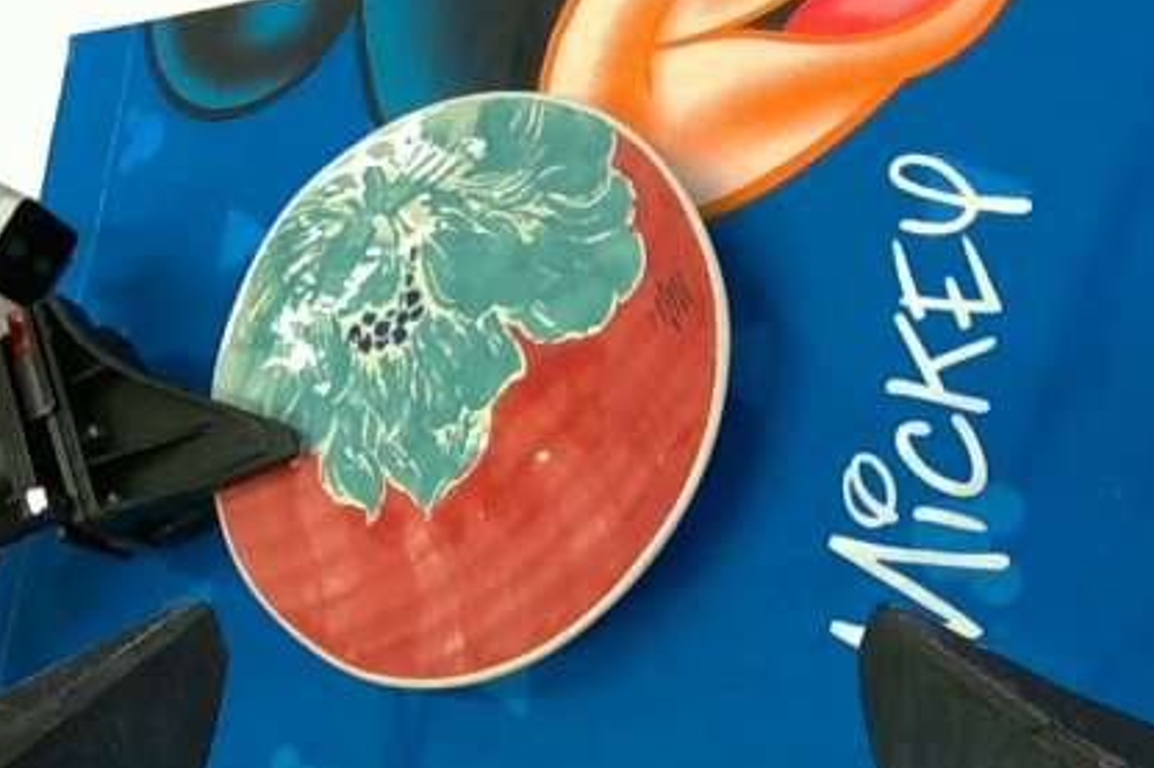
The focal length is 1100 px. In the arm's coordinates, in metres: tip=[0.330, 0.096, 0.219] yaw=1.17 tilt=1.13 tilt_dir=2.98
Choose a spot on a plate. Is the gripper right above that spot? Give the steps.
Plate: pixel (478, 317)
Going straight down, the gripper lands at: (862, 675)
Gap right in the image ≈ -0.131 m
Gap up in the image ≈ 0.133 m
Image right, in the arm's axes = (cos(yaw), sin(yaw)) = (cos(1.17), sin(1.17)) = (0.390, 0.921)
Image up, in the arm's axes = (-sin(yaw), cos(yaw)) = (-0.921, 0.390)
Move = gap right × image right + gap up × image up = -0.131 × (0.390, 0.921) + 0.133 × (-0.921, 0.390) = (-0.174, -0.069) m
New position = tip + move = (0.330, 0.096) + (-0.174, -0.069) = (0.156, 0.027) m
Distance to move = √((-0.174)² + (-0.069)²) = 0.187 m
Lined up (within 0.02 m)? 0.187 ≥ 0.02, so no
